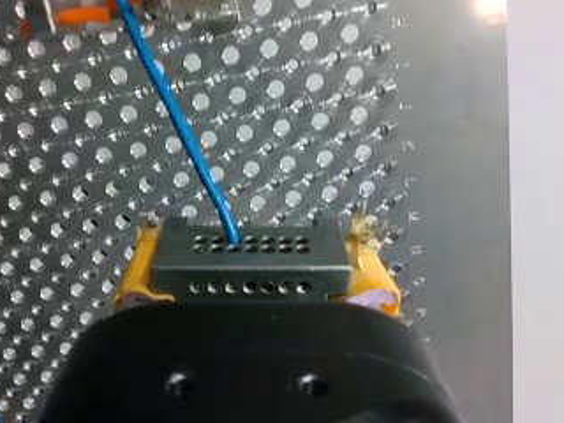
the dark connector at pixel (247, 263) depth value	4.6 inches.
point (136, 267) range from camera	4.8 inches.
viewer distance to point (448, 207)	11.5 inches.
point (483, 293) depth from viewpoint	12.2 inches.
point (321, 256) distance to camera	4.7 inches.
